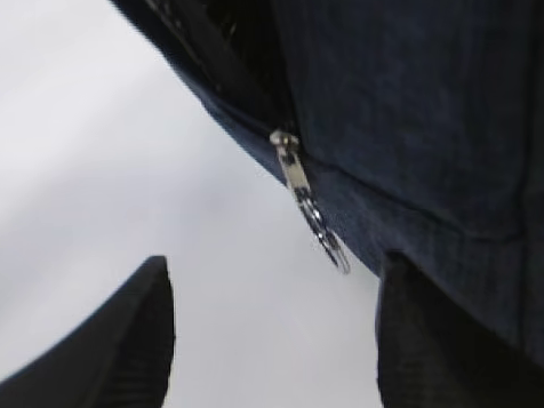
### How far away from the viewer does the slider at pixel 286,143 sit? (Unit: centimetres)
13.3

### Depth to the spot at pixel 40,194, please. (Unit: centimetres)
30.9

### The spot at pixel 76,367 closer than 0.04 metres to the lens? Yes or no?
no

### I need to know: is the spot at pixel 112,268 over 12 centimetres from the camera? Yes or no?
yes

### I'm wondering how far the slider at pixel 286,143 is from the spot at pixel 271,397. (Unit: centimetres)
11.0

